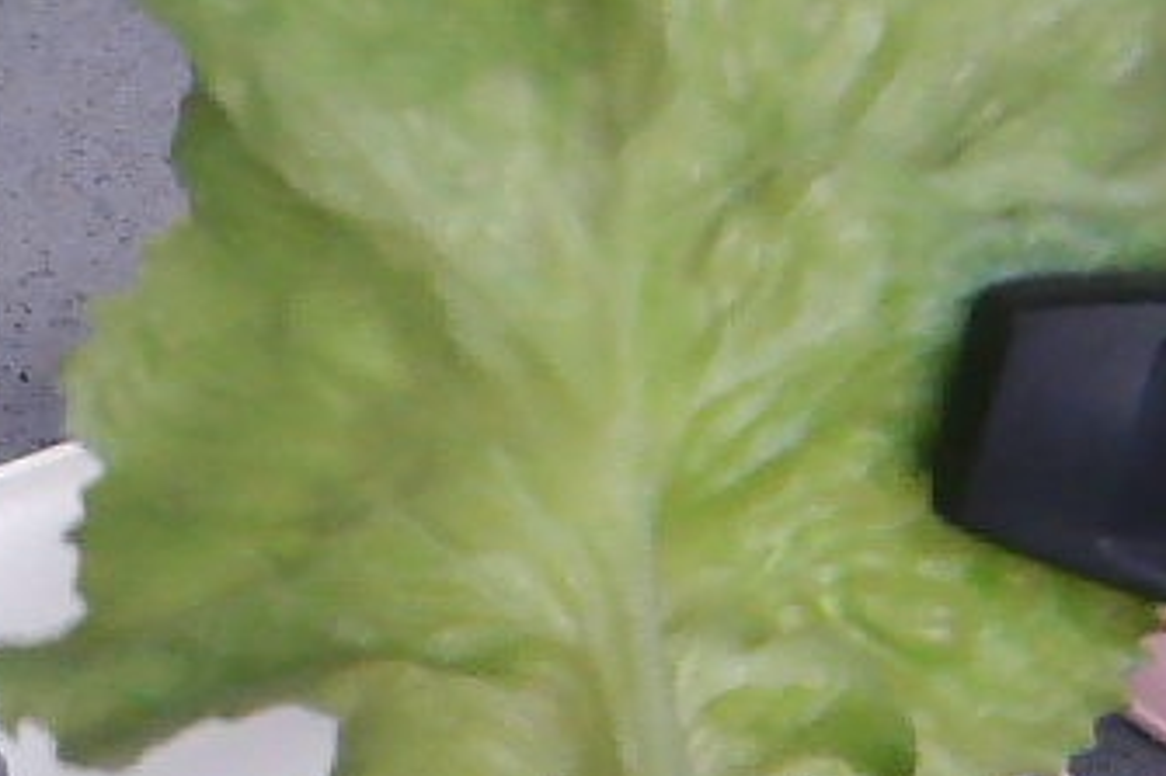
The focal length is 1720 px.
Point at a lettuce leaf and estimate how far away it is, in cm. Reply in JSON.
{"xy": [624, 123], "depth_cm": 14.6}
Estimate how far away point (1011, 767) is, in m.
0.152
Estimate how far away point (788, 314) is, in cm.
14.5
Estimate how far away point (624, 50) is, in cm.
14.8
